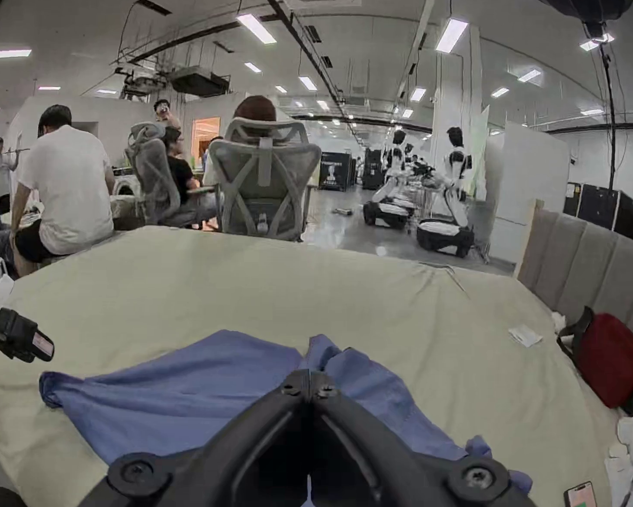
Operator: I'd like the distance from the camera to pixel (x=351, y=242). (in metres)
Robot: 2.92
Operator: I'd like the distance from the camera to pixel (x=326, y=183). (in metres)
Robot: 6.95
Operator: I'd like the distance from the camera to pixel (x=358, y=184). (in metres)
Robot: 6.93
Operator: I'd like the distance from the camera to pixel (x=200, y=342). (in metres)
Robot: 0.42
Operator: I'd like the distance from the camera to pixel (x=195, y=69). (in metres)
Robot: 4.62
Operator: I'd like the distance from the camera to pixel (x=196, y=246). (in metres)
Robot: 0.95
